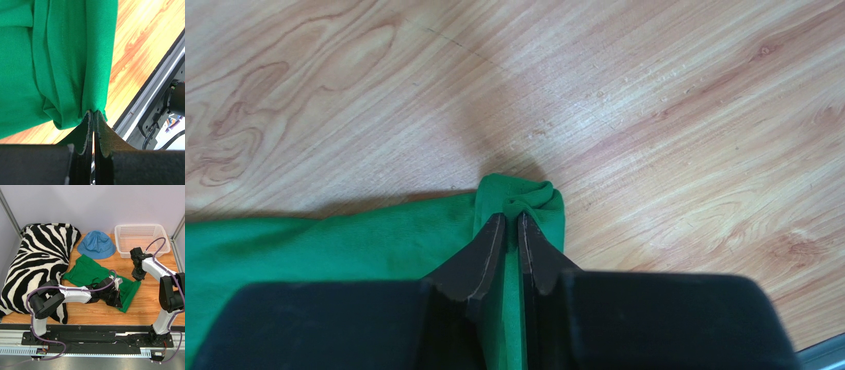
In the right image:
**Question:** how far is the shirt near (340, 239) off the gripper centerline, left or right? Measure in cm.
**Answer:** left: 9.3

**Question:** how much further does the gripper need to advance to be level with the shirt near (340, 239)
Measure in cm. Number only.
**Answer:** 1.0

